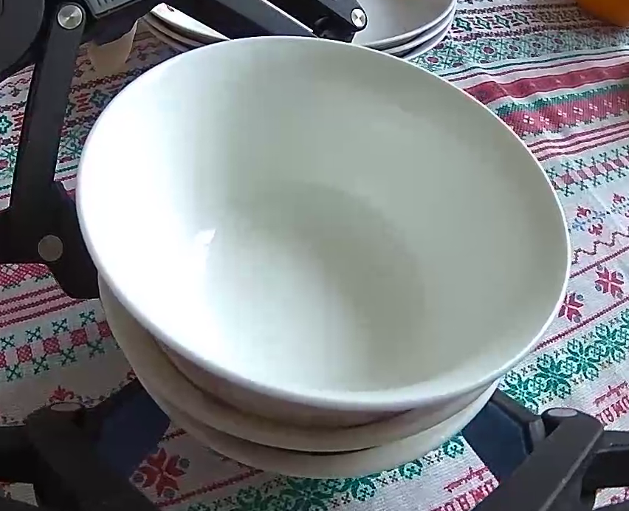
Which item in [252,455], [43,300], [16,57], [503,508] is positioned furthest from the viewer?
[43,300]

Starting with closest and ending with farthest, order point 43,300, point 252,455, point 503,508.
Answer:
1. point 503,508
2. point 252,455
3. point 43,300

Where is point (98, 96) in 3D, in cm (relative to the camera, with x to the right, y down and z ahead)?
(-11.5, -8.4, 26.8)

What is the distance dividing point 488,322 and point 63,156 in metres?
0.212

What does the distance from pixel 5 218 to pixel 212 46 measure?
7.0cm

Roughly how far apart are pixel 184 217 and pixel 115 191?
0.086ft

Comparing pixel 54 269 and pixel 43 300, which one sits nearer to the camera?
pixel 54 269

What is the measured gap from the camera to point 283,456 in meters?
0.098

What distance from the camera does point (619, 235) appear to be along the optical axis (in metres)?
0.237

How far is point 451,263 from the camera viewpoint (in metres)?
0.134

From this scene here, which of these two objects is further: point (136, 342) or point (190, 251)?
point (190, 251)

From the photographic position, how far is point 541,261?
0.366ft

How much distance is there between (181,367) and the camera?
0.094 meters

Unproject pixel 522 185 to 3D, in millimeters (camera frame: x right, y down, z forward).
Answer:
(50, -17, 126)

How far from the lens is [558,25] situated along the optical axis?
0.350 metres

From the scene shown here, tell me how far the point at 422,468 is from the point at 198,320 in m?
0.096

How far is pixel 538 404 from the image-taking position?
0.616ft

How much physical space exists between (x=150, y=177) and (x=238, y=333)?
42mm

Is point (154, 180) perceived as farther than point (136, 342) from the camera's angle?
Yes

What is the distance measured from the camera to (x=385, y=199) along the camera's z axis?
0.488ft

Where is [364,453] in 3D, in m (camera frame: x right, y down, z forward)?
(0.009, 0.037, 0.099)

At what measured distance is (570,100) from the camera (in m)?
0.295

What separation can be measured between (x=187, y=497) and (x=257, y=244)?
86 mm
